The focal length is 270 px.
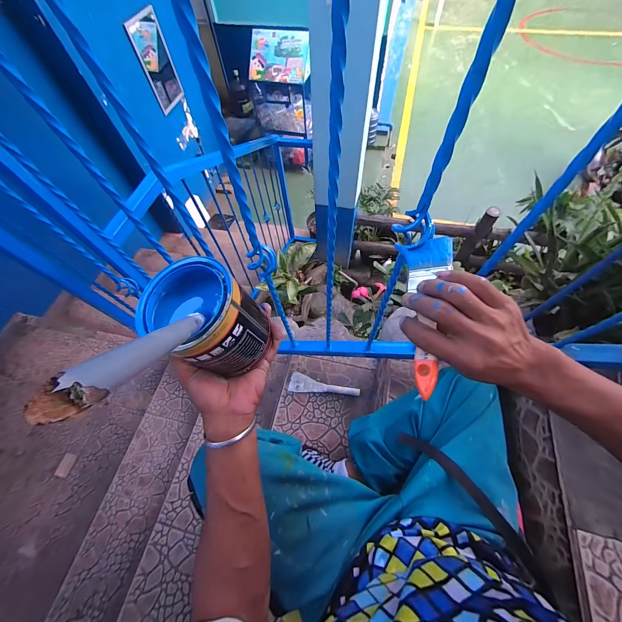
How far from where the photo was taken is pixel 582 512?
49.7cm

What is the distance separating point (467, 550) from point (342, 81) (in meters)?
1.916

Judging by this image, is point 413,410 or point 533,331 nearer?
point 413,410

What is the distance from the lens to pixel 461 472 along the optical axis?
1.722ft

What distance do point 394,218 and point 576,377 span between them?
2613mm

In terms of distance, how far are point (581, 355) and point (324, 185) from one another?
1.880 meters

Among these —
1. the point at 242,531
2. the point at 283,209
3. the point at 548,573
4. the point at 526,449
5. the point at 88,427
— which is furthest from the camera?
the point at 283,209

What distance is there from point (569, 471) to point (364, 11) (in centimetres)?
177.5

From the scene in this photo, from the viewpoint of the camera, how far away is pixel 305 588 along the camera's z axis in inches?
15.50

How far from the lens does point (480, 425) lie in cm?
57.0

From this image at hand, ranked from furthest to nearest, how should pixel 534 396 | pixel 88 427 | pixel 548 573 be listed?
pixel 88 427 > pixel 548 573 > pixel 534 396

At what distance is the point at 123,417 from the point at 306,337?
1165 millimetres

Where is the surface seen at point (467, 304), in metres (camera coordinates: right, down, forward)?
(0.145, -0.006, 0.250)

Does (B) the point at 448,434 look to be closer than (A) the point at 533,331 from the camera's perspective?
Yes

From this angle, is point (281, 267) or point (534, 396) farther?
point (281, 267)

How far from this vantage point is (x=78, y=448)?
4.594 ft

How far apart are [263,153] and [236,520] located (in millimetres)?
1941

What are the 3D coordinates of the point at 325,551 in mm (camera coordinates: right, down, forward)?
(23, 373, 418)

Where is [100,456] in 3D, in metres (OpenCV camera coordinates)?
(-1.079, 0.747, 1.385)

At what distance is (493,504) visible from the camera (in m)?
0.502

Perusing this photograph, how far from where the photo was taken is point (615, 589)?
1.466 ft

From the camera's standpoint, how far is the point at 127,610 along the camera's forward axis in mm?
824

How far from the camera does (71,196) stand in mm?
611
